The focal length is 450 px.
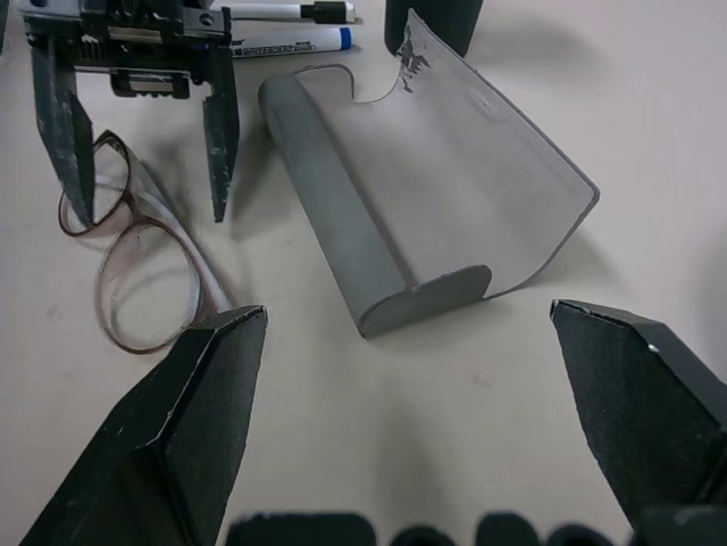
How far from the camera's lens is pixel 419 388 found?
0.17 meters

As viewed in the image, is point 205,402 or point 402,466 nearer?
point 205,402

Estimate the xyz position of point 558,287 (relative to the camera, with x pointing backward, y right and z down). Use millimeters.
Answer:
(-196, 88, 6)

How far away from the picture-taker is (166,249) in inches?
7.68

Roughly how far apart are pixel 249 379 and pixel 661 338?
0.251 ft

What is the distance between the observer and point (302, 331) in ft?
0.58

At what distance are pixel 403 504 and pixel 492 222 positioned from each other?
129 mm

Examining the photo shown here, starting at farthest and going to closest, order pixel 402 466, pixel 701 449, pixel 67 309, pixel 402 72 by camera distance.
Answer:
pixel 402 72, pixel 67 309, pixel 402 466, pixel 701 449

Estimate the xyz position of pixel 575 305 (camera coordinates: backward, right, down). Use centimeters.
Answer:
(-9.5, 4.6, 0.7)

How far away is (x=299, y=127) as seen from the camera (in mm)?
203

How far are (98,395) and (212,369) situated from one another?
11.4 cm

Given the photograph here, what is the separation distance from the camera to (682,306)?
195 millimetres

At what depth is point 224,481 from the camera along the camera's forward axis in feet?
0.25

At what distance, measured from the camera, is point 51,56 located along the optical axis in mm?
168

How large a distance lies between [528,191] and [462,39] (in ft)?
0.50

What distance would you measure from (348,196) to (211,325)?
0.355 feet

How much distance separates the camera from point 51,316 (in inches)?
6.88

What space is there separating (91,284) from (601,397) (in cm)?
18.7

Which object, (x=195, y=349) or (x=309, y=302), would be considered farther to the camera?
(x=309, y=302)

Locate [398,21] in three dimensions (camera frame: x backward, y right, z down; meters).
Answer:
(-0.270, 0.025, -0.153)

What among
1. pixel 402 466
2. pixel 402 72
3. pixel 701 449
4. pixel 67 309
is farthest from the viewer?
pixel 402 72

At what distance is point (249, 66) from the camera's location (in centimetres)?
27.5

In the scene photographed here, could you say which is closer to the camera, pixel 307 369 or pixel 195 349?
pixel 195 349
